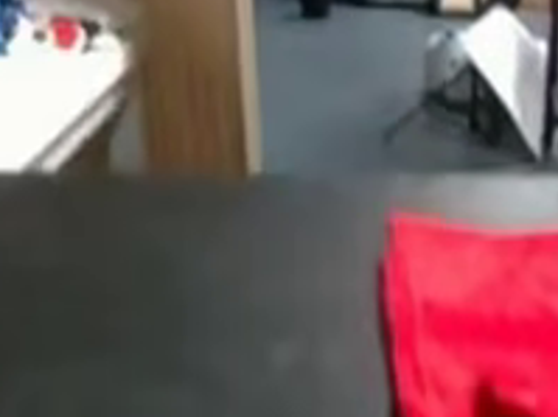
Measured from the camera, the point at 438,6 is 5.890 m away.
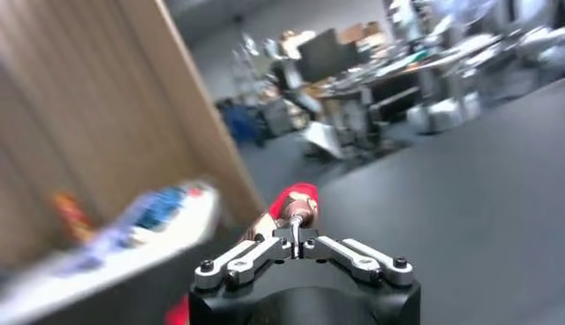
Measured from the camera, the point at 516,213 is 0.333 m away.
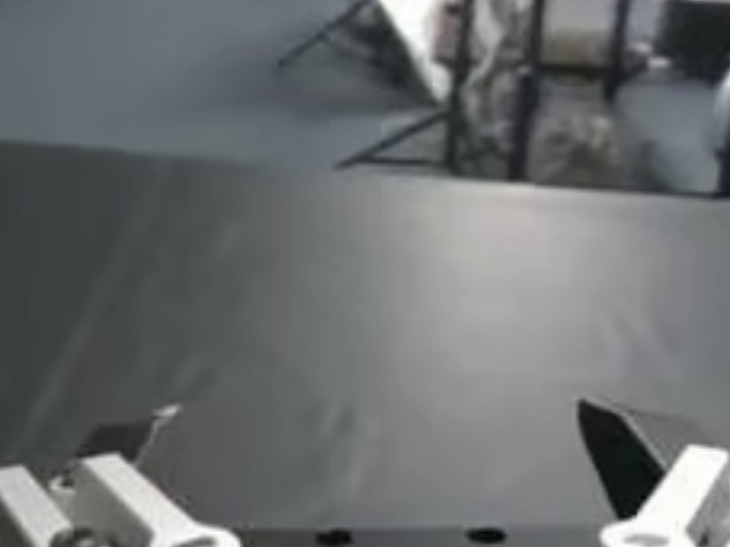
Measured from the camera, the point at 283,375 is 0.435 m away.
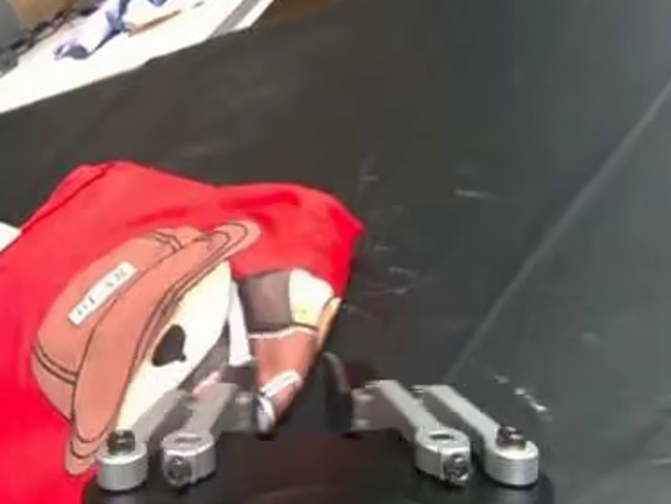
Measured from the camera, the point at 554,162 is 0.271 m away.
